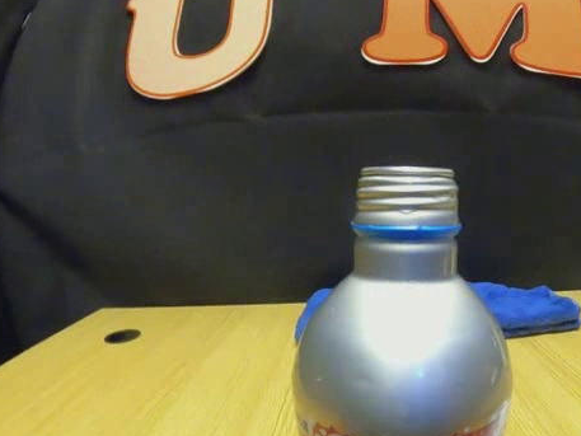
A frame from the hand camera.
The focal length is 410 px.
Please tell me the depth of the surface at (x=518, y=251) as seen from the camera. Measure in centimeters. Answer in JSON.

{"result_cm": 50.6}

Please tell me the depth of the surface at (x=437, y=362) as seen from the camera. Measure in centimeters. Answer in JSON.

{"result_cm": 7.6}

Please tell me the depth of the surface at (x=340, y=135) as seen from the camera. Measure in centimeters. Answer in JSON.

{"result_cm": 51.6}

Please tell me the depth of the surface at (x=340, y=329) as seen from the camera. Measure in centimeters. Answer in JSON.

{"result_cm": 8.9}

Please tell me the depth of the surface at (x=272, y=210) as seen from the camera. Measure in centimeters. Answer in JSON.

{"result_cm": 54.9}

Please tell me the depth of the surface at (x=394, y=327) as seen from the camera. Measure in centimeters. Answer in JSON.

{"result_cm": 8.3}

